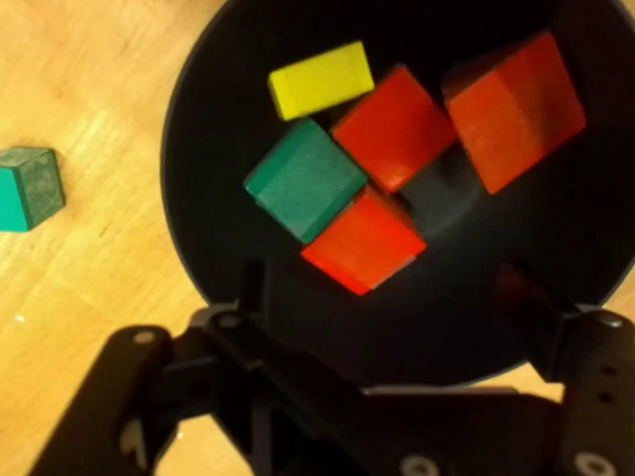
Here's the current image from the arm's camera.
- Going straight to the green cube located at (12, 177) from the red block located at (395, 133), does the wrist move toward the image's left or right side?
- Left
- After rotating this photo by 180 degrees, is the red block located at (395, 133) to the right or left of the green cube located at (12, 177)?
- Left
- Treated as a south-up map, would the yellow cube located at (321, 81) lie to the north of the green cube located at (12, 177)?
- No
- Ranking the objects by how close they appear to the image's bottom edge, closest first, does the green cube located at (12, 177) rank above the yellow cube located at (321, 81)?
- Yes
